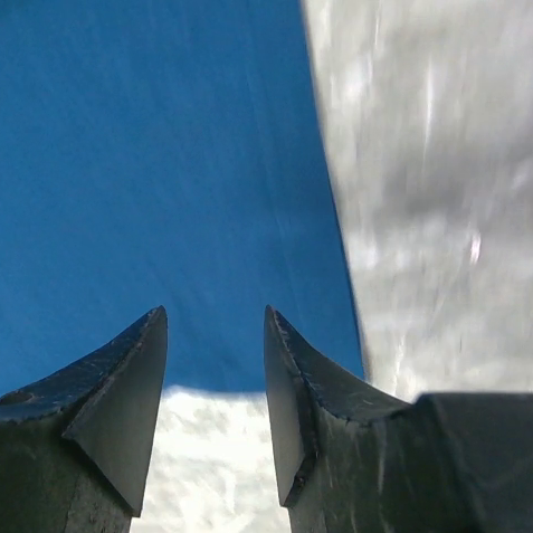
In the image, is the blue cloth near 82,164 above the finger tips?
Yes
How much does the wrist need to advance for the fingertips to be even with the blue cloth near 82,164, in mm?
Approx. 84 millimeters
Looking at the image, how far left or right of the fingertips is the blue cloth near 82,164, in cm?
Left by 6.3 centimeters
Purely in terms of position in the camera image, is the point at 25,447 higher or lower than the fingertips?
Lower
